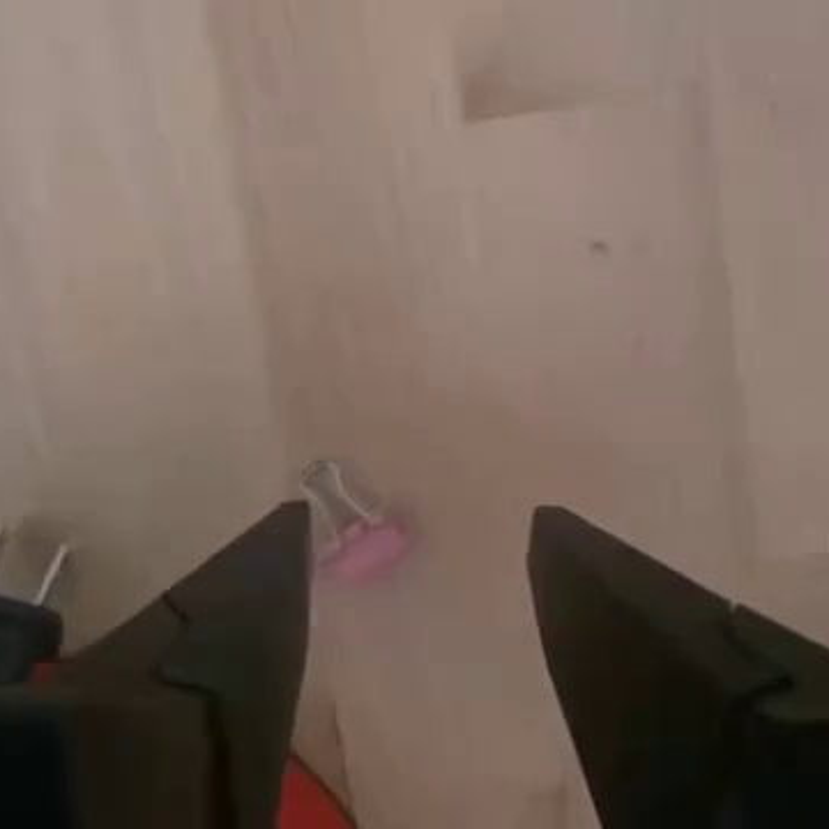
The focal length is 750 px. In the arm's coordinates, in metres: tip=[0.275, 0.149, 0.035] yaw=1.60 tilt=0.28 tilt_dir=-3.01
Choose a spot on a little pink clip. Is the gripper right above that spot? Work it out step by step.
Little pink clip: pixel (360, 544)
Where the gripper would land: (411, 485)
Error right in the picture: about -0.010 m
Error up in the picture: about -0.013 m
Picture right, in the arm's axes = (cos(yaw), sin(yaw)) = (cos(1.60), sin(1.60)) = (-0.029, 1.000)
Picture up, in the arm's axes = (-sin(yaw), cos(yaw)) = (-1.000, -0.029)
Move = error right * picture right + error up * picture up = -0.010 * (-0.029, 1.000) + (-0.013) * (-1.000, -0.029) = (0.013, -0.010) m
New position = tip + move = (0.275, 0.149) + (0.013, -0.010) = (0.288, 0.139) m
Length of the move = sqrt(0.013^2 + (-0.010)^2) = 0.016 m
Lined up (within 0.02 m)? 0.016 < 0.02, so yes
